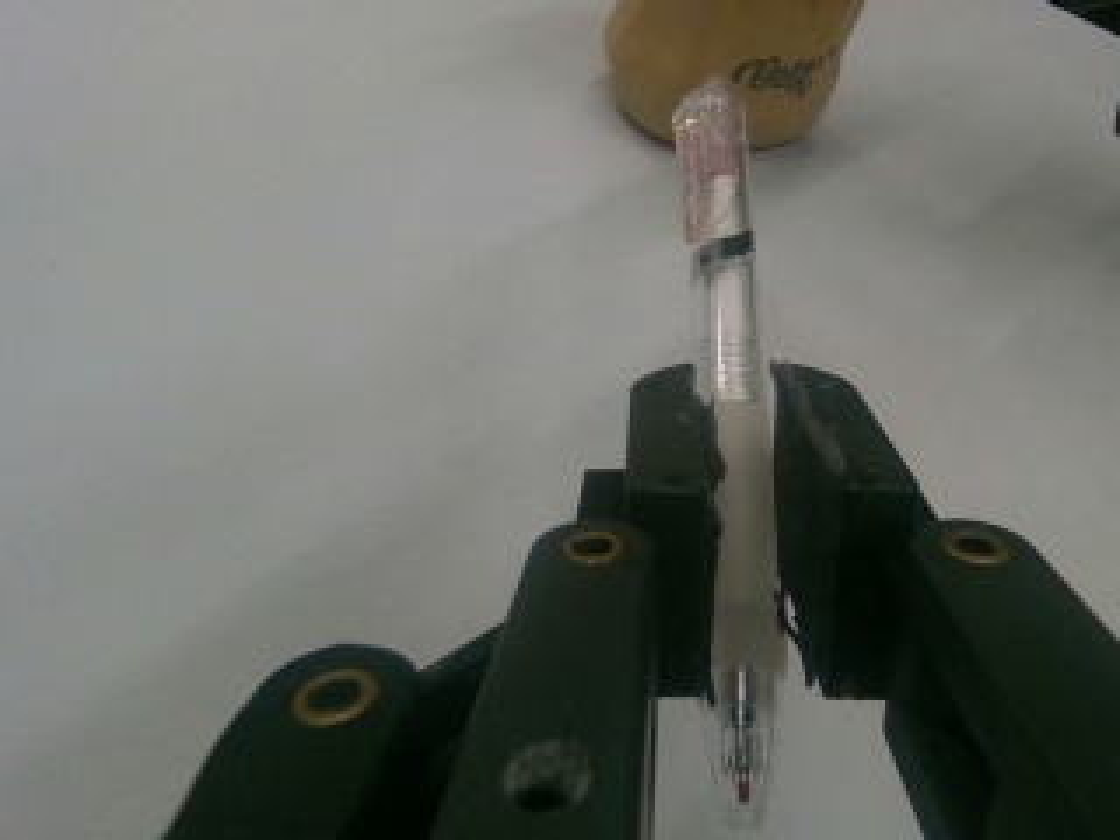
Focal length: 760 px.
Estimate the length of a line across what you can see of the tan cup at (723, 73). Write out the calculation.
True size ≈ 7.8 cm
Edges: (614, 73), (838, 73)
Size in pixels = 838 − 614 = 224 px
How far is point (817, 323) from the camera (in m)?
0.228
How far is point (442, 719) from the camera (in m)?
0.065
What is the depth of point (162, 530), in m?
0.148
